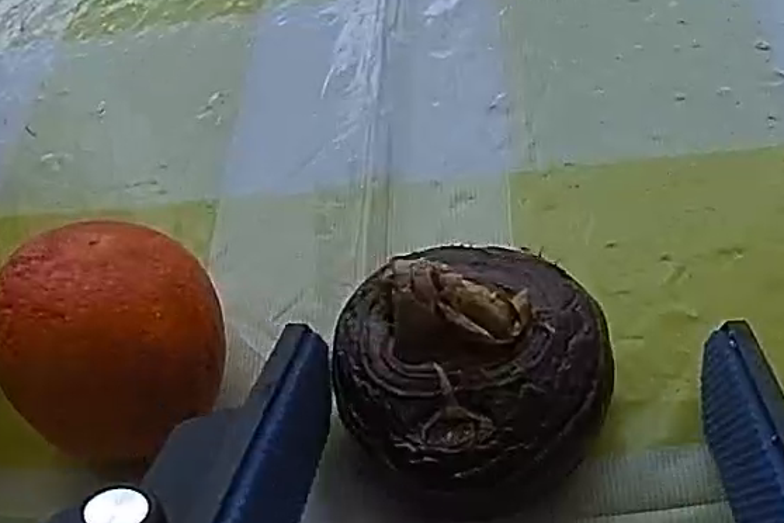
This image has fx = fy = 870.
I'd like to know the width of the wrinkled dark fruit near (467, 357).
approx. 3.8 cm
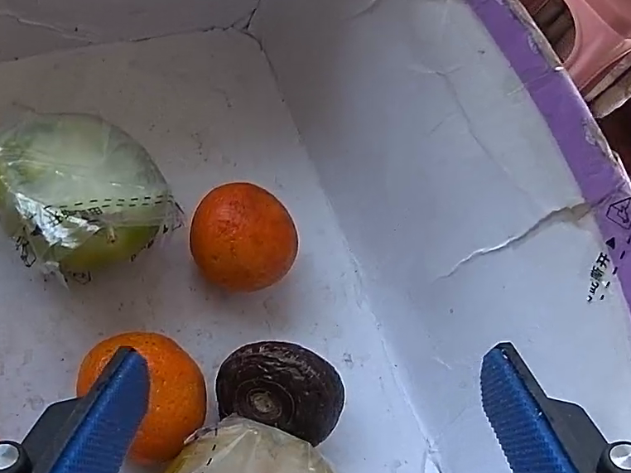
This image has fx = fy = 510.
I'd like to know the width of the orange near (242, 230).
approx. 3.6 cm
